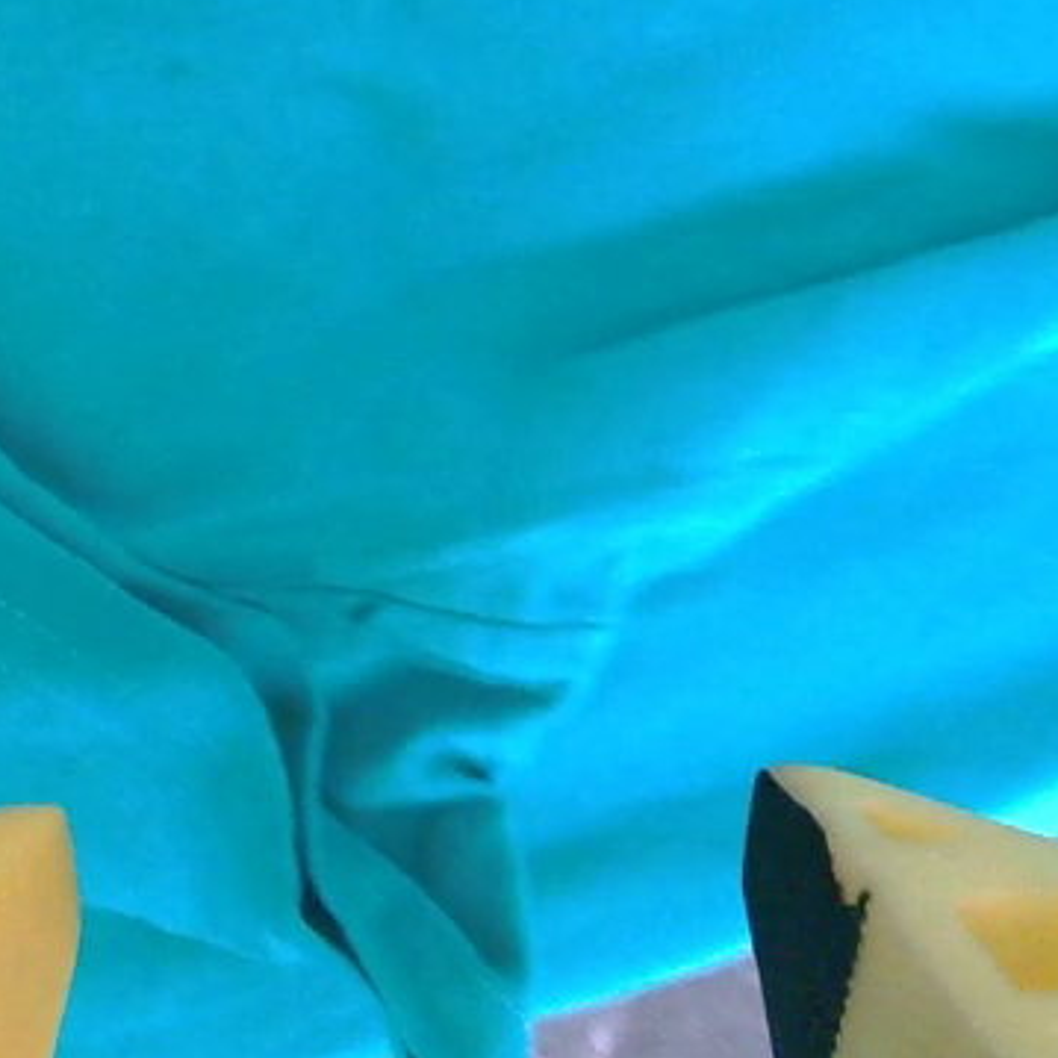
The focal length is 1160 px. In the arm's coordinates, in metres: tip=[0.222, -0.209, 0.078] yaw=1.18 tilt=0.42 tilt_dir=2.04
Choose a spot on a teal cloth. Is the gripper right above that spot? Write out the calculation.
Teal cloth: pixel (408, 785)
Where the gripper would land: (287, 617)
Gap right in the image ≈ 0.016 m
Gap up in the image ≈ -0.025 m
Image right, in the arm's axes = (cos(yaw), sin(yaw)) = (cos(1.18), sin(1.18)) = (0.381, 0.925)
Image up, in the arm's axes = (-sin(yaw), cos(yaw)) = (-0.925, 0.381)
Move = gap right * image right + gap up * image up = 0.016 * (0.381, 0.925) + (-0.025) * (-0.925, 0.381) = (0.029, 0.005) m
New position = tip + move = (0.222, -0.209) + (0.029, 0.005) = (0.251, -0.204) m
Length of the move = sqrt(0.029^2 + 0.005^2) = 0.029 m
Lined up (within 0.02 m)? 0.029 >= 0.02, so no
